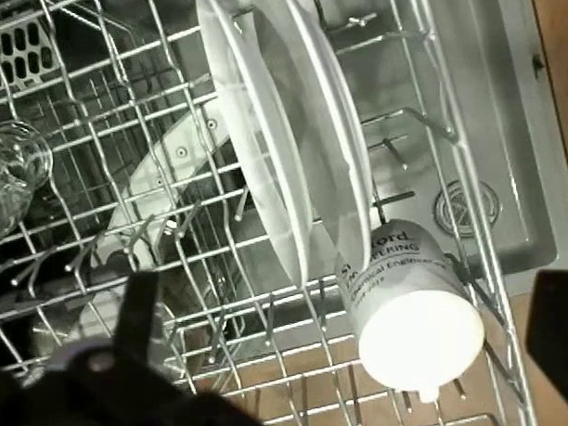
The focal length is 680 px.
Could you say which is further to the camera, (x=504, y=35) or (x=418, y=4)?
(x=504, y=35)

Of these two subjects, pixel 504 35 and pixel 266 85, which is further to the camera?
pixel 504 35

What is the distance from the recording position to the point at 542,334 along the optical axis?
0.529 feet

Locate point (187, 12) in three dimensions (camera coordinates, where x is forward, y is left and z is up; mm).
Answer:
(528, 75, 156)

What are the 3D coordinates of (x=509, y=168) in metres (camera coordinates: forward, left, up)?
(0.908, -0.287, 0.057)

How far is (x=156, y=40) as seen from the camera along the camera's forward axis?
50.2 centimetres

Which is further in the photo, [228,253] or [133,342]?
[228,253]

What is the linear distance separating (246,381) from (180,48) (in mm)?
290

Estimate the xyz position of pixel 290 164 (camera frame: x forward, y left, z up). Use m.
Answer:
(0.365, -0.003, 0.026)

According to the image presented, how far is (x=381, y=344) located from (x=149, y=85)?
27.1 centimetres

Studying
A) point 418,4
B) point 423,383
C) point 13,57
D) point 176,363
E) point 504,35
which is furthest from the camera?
point 504,35

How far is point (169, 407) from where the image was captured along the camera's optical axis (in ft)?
0.307

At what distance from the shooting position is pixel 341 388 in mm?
592

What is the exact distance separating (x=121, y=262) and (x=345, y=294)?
0.653ft

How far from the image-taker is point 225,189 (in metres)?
0.561

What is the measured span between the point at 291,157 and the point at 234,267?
0.696ft

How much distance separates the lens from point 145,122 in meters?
0.532

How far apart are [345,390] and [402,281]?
7.14 inches

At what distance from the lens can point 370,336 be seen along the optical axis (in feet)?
1.459

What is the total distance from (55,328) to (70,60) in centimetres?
22.4

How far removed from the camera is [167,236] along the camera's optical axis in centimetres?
57.7

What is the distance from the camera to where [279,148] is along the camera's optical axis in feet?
1.162

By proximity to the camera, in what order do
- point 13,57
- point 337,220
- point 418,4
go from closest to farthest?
1. point 418,4
2. point 337,220
3. point 13,57
